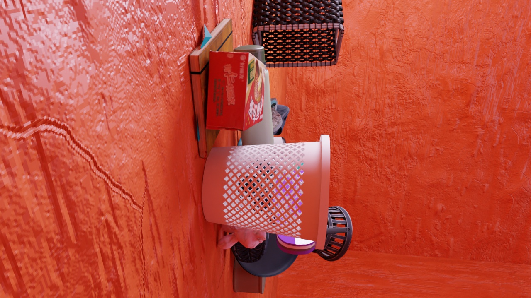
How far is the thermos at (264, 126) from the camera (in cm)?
84.0
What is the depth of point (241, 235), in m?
0.719
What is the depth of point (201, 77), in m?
0.624
